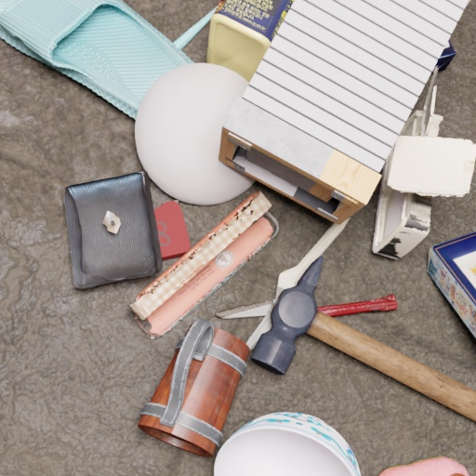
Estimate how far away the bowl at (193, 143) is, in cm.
89.2
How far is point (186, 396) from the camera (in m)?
0.780
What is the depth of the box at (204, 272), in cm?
88.3
